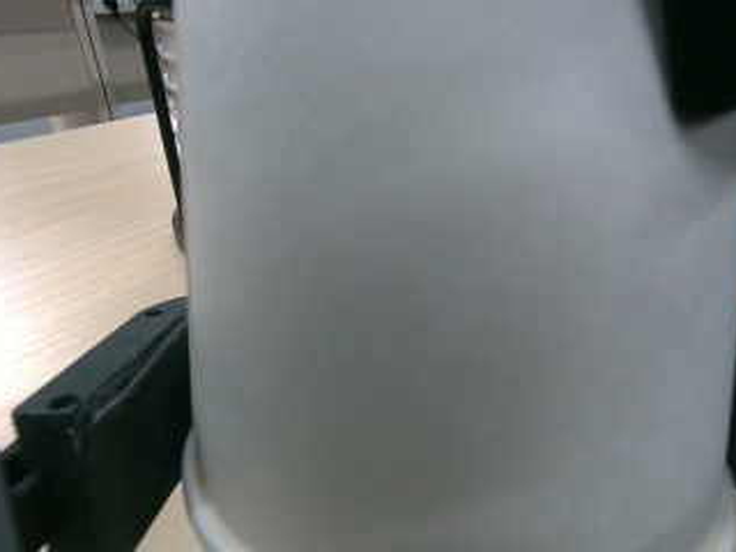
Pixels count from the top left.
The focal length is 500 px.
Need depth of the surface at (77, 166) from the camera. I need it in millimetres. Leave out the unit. 392
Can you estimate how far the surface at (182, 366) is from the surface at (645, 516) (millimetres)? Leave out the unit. 68
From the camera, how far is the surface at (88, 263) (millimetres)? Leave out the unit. 278
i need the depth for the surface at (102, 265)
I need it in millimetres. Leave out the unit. 277
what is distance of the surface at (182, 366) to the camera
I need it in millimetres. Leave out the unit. 80
